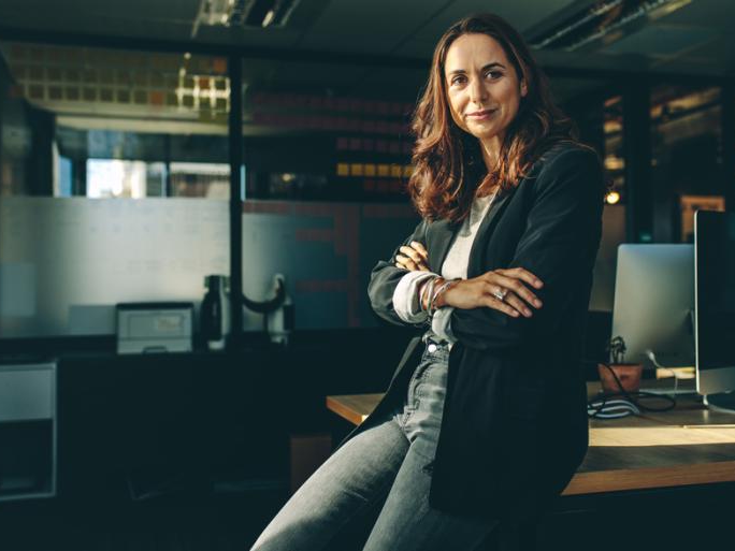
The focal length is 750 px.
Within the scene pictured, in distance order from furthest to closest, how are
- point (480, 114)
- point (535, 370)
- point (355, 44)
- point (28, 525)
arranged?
point (355, 44), point (28, 525), point (480, 114), point (535, 370)

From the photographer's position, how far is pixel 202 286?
446cm

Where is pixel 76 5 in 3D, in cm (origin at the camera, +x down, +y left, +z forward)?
(-135, 146, 382)

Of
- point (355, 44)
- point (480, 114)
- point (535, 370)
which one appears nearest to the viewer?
point (535, 370)

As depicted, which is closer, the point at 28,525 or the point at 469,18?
the point at 469,18

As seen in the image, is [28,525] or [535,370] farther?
[28,525]

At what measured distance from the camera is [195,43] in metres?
4.40

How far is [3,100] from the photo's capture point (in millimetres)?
4233

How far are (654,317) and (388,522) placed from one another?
139cm

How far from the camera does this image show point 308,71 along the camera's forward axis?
4.67m

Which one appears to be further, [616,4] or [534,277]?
[616,4]

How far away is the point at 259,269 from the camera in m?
4.55

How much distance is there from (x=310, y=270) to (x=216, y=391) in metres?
0.92

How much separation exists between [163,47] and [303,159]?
1020 mm

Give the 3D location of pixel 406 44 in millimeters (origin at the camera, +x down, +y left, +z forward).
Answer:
(-1391, -237, 4535)

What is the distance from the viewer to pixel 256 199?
4546mm

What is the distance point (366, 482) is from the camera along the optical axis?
4.48ft

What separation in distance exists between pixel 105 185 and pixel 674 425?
3.44 meters

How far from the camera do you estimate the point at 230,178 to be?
451 centimetres

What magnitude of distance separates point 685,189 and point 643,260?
3405 millimetres

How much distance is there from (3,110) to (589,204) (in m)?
3.90

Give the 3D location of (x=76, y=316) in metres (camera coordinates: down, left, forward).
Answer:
(0.23, 1.65, 4.30)

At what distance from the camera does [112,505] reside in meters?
3.95
